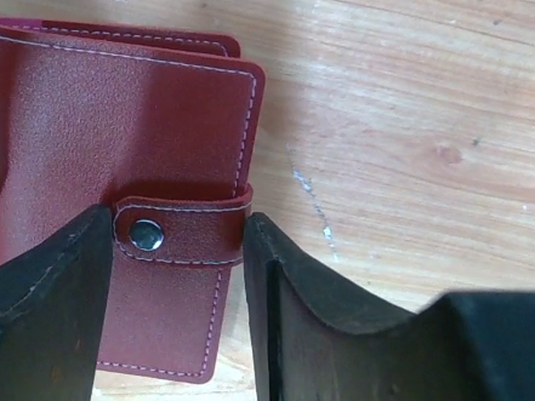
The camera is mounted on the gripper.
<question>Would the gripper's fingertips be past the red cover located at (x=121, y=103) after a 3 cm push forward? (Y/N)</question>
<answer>Y</answer>
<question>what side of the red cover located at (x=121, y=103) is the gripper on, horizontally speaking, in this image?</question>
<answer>right</answer>
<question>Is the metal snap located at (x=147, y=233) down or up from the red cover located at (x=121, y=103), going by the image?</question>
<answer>down</answer>
